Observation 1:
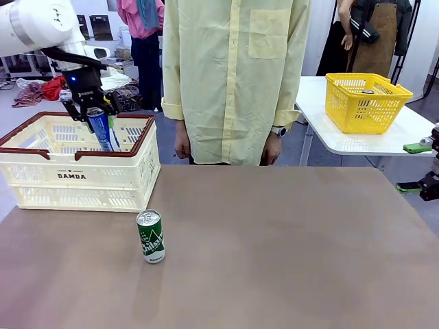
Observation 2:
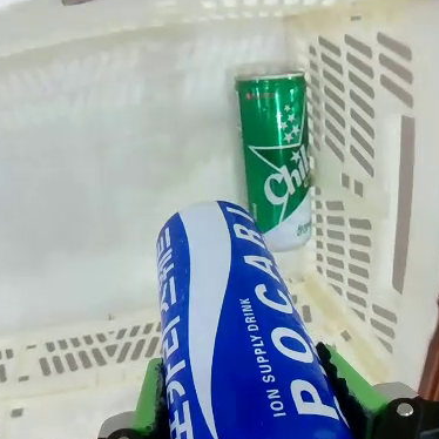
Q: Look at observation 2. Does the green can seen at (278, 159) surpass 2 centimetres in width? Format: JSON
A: {"value": true}
